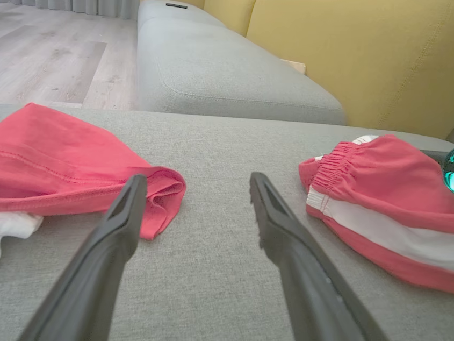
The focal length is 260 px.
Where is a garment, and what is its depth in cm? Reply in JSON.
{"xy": [378, 185], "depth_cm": 21.4}
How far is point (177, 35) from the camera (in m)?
1.001
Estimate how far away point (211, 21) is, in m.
1.641
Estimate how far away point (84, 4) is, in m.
3.142
